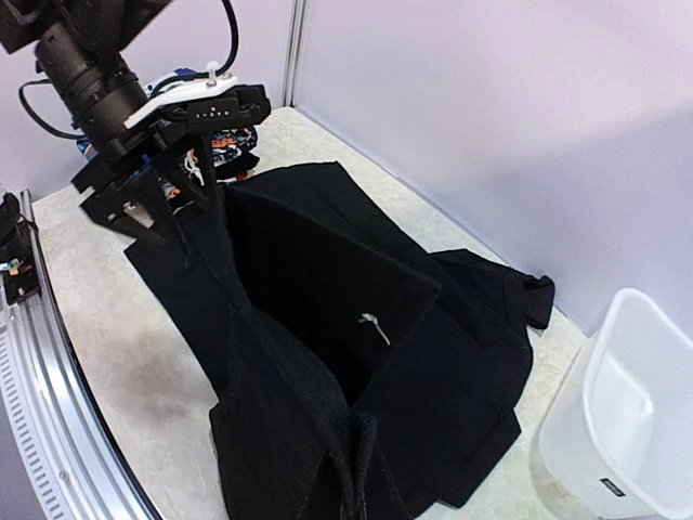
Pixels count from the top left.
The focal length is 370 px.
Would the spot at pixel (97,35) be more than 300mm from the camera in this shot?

No

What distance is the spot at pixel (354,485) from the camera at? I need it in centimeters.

I'd estimate 6.7cm.

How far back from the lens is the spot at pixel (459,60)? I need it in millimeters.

587mm.

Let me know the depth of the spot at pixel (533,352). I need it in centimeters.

The camera is 55.1cm from the spot at pixel (533,352).

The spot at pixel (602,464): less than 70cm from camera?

Yes

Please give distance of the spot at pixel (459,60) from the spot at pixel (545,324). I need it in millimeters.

Around 499mm, point to point.

